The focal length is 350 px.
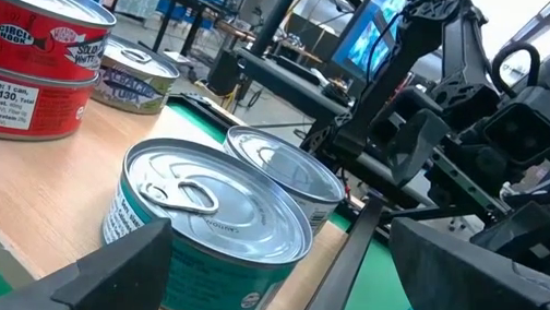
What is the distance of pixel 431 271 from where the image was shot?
0.285 feet

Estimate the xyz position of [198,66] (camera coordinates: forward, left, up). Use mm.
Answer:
(4903, 1075, 1233)

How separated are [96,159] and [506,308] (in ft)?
0.601

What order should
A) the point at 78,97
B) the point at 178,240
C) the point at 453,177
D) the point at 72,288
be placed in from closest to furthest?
the point at 72,288 → the point at 178,240 → the point at 78,97 → the point at 453,177

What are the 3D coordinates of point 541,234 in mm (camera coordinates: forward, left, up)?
(294, -213, -64)

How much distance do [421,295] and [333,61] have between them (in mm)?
1070

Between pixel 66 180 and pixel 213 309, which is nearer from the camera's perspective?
pixel 213 309

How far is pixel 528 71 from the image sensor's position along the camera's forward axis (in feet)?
1.171

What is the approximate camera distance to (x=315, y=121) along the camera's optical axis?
1071 millimetres

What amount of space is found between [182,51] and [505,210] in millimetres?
5210

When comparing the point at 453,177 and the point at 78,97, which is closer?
the point at 78,97

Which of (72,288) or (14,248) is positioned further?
(14,248)

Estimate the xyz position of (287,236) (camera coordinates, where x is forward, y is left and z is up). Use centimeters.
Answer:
(14.2, -0.5, -3.3)

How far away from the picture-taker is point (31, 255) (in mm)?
112

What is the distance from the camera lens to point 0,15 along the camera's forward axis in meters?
0.133

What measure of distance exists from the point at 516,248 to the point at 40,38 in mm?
358

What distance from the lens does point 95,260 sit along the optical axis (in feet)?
0.234

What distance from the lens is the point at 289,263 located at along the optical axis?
0.125m

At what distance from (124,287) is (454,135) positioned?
34.0 cm

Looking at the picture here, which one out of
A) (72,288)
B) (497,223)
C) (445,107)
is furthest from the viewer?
(445,107)

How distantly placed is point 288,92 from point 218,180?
97.9cm

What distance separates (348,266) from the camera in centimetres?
14.6

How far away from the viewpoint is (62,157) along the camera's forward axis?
16.8 centimetres
